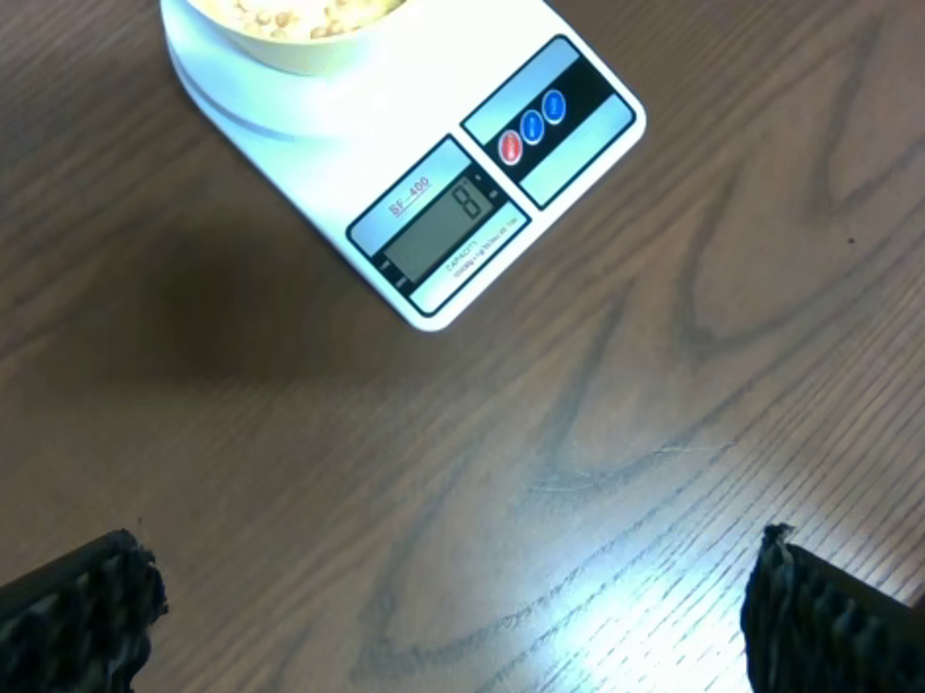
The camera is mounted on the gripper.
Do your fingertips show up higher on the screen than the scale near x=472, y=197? no
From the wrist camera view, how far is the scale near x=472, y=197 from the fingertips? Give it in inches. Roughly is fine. 9 inches
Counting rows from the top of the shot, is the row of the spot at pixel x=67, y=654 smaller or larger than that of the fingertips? larger
